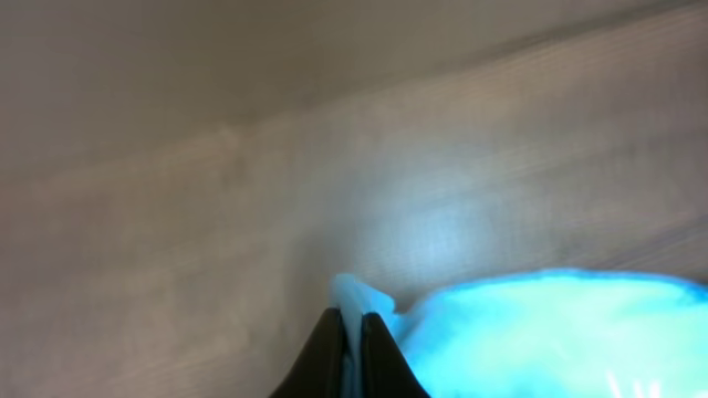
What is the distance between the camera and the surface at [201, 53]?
Roughly 33.4 centimetres

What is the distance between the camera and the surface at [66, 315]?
Roughly 40.3 centimetres

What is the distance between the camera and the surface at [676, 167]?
Roughly 40.7 centimetres

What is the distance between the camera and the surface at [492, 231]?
Roughly 40.2 centimetres

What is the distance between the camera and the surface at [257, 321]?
Roughly 39.3 centimetres

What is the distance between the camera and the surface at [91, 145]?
Roughly 44.3 centimetres

